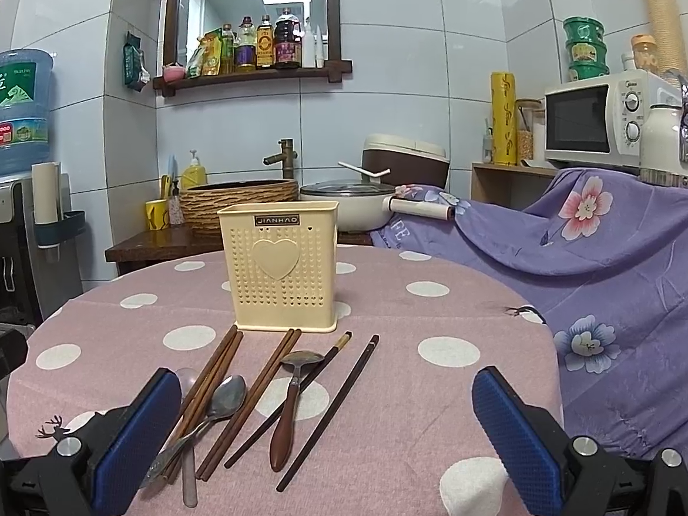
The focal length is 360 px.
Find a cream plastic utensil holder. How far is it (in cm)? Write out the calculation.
Pixel: (277, 247)
Opposite edges: (227, 267), (335, 267)
Size in the image = 335 - 227 = 108 px
Actual size: about 13.4 cm
Distance = focal length * actual size / size in the image = 360 * 13.4 / 108 = 44.7 cm
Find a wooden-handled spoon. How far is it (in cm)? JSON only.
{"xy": [281, 445], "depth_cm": 24.5}
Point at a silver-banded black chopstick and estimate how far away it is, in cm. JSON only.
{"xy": [372, 345], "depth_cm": 40.0}
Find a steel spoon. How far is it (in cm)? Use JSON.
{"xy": [228, 398], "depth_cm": 30.4}
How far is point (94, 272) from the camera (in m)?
1.03
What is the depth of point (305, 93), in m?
1.28
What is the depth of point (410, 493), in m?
0.20
